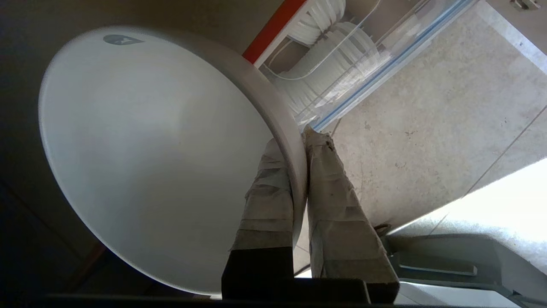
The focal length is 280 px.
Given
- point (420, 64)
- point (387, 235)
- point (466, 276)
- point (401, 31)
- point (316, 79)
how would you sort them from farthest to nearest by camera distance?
point (387, 235) > point (420, 64) > point (466, 276) > point (316, 79) > point (401, 31)

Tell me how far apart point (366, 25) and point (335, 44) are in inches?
1.66

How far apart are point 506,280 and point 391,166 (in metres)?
0.300

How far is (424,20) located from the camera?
30.2cm

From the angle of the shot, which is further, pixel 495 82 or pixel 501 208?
pixel 501 208

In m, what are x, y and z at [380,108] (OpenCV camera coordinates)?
(0.242, -0.113, 0.641)

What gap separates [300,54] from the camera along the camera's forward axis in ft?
1.208

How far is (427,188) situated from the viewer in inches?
26.39

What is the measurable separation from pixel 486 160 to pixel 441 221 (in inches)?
7.26

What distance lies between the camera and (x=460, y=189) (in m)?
0.643

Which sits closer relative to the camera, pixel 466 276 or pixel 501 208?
pixel 466 276

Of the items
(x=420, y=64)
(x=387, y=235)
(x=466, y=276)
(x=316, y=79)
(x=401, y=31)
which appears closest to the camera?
(x=401, y=31)

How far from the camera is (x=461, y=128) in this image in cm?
59.4

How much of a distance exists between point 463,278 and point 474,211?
0.761 feet

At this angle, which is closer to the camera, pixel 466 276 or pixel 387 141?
pixel 466 276

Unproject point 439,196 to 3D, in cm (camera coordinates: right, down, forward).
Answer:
(39.7, 9.6, 66.7)

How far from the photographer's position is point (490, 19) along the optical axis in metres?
0.511

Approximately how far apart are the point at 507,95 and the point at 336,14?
0.439 m

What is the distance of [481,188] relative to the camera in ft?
2.051

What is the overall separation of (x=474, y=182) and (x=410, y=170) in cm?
13.7

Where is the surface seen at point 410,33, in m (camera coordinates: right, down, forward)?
(0.153, -0.141, 0.313)

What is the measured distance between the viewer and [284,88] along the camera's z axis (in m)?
0.387

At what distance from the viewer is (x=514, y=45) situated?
0.513m
